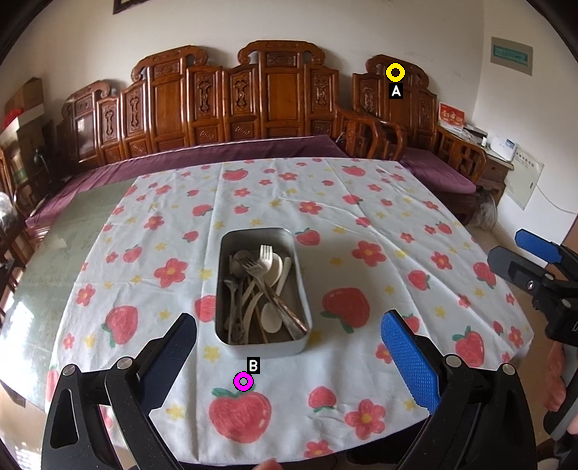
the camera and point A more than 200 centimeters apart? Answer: No
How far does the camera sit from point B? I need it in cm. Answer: 24.9 centimeters
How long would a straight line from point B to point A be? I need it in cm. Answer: 175.9 centimeters
